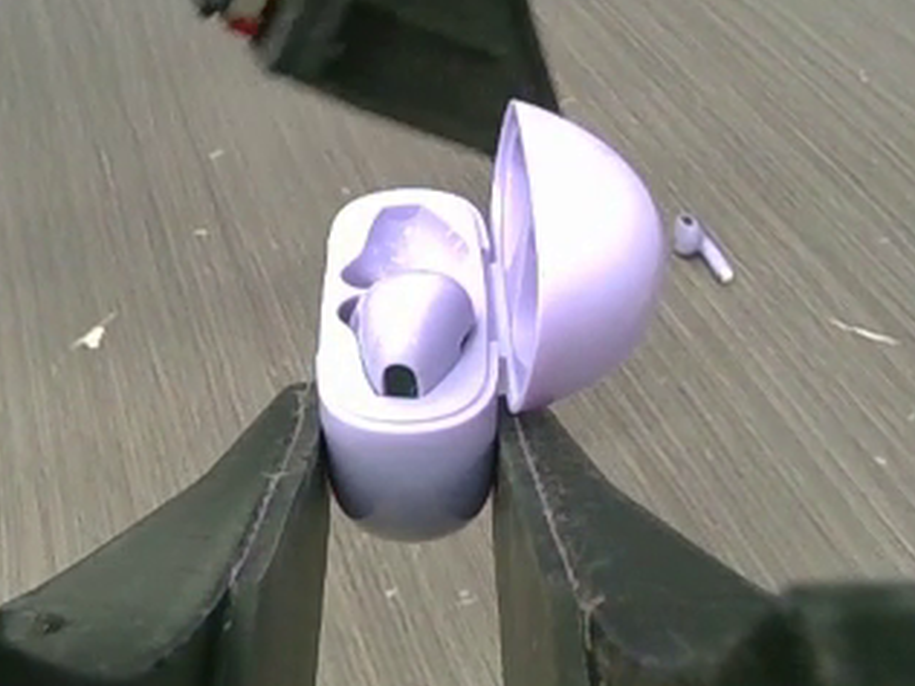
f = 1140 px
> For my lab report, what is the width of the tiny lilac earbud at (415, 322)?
14 mm.
